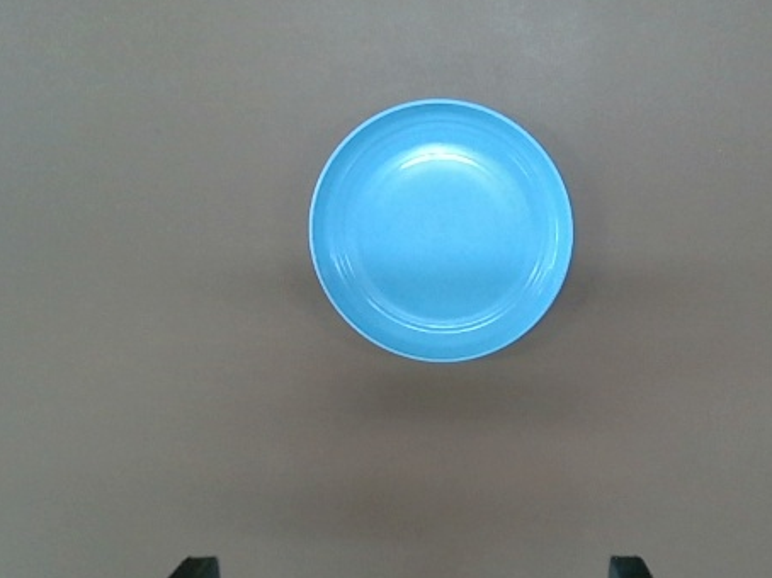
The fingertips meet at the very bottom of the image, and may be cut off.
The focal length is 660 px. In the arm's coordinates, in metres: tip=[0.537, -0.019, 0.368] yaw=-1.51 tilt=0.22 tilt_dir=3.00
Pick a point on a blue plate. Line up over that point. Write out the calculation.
Blue plate: pixel (441, 230)
Where the gripper would land: (463, 262)
Error right in the image ≈ -0.017 m
Error up in the image ≈ 0.026 m
Image right, in the arm's axes = (cos(yaw), sin(yaw)) = (cos(-1.51), sin(-1.51)) = (0.061, -0.998)
Image up, in the arm's axes = (-sin(yaw), cos(yaw)) = (0.998, 0.061)
Move = error right * image right + error up * image up = -0.017 * (0.061, -0.998) + 0.026 * (0.998, 0.061) = (0.025, 0.019) m
Target = tip + move = (0.537, -0.019) + (0.025, 0.019) = (0.562, 0.000) m
Distance to move = sqrt(0.025^2 + 0.019^2) = 0.031 m
Lined up before moving (within 0.02 m)? 0.031 >= 0.02, so no
